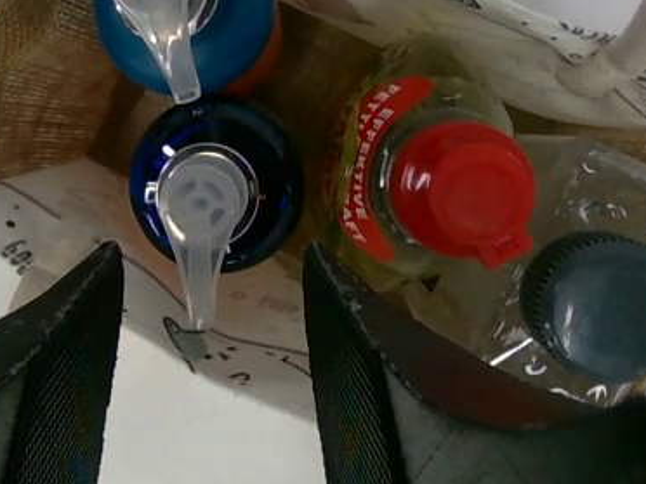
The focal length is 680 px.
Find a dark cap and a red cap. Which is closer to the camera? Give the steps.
Dark cap: pixel (603, 299), depth: about 15.7 cm
Red cap: pixel (461, 177), depth: about 13.5 cm
Compare the depths: 13.5 < 15.7
Closer: red cap
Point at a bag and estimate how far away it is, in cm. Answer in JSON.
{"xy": [32, 84], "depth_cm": 23.6}
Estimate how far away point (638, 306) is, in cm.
15.7
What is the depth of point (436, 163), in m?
0.137
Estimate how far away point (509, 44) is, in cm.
20.0
